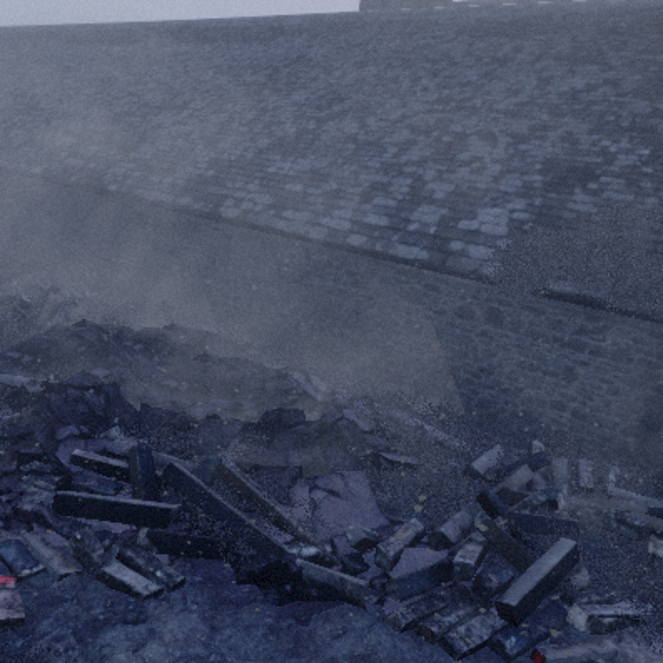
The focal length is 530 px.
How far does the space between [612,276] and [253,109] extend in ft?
37.8

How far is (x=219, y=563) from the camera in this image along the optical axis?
5633 millimetres

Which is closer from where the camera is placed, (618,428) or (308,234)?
(618,428)

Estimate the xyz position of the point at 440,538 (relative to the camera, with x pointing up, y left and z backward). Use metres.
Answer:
(-2.33, -1.22, -5.76)

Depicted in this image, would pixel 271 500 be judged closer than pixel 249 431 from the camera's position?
Yes

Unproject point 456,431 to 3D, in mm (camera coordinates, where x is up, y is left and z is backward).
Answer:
(-1767, -2167, -9085)

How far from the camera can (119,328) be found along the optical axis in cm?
1083

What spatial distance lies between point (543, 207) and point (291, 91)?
357 inches

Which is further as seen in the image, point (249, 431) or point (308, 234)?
point (308, 234)

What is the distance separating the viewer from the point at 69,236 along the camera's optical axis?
58.7ft

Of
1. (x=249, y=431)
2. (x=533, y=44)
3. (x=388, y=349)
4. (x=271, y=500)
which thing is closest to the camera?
(x=271, y=500)

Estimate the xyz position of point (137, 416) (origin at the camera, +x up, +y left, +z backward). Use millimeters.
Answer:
(-1326, 2932, -8003)

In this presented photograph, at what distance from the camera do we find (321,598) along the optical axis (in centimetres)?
531

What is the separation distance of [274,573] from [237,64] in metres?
17.8

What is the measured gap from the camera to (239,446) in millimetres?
7577

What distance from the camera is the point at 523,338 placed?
979 centimetres

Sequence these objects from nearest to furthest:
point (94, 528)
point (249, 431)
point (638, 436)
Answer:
point (94, 528)
point (249, 431)
point (638, 436)

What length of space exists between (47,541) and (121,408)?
8.67 feet

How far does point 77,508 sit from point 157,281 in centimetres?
1066

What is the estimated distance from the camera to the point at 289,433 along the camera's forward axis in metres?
7.69

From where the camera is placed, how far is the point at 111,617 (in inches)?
182

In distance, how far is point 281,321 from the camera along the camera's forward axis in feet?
43.0

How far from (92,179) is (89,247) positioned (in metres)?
2.08
